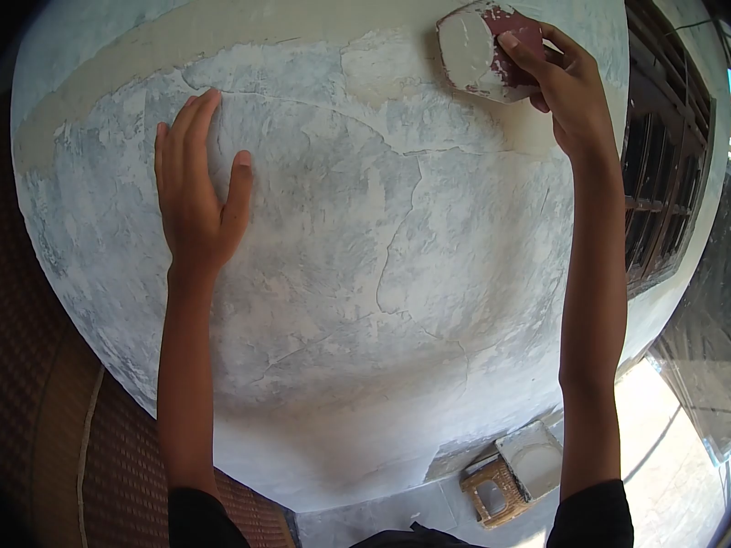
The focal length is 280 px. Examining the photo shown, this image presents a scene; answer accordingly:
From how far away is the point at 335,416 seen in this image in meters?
0.486

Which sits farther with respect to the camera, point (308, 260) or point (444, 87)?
point (308, 260)

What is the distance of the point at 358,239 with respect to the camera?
28.9 cm

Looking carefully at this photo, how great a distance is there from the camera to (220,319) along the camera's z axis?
0.993 ft

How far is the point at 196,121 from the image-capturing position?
0.514 ft

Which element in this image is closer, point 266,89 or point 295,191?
point 266,89

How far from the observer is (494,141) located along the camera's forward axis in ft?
0.838

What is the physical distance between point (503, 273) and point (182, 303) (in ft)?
1.305

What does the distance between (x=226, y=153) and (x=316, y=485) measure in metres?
1.038

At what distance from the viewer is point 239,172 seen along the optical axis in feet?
0.642

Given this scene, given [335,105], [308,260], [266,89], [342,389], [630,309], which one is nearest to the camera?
[266,89]

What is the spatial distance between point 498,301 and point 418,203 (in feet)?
0.738

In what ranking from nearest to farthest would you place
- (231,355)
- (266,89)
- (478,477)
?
(266,89) < (231,355) < (478,477)

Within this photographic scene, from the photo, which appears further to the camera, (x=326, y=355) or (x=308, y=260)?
(x=326, y=355)

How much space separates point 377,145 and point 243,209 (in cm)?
13.0

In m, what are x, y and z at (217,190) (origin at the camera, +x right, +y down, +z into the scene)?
(-0.137, -0.077, 0.225)

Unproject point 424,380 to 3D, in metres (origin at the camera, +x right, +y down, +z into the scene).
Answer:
(0.107, 0.196, 0.480)

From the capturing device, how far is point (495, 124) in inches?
9.59

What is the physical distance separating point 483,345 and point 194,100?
0.525 m

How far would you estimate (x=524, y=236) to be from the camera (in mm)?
339

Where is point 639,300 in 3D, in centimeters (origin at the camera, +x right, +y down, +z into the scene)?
(97.3, 8.8, 63.6)

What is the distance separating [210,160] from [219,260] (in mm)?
90

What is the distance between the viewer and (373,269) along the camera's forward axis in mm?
313
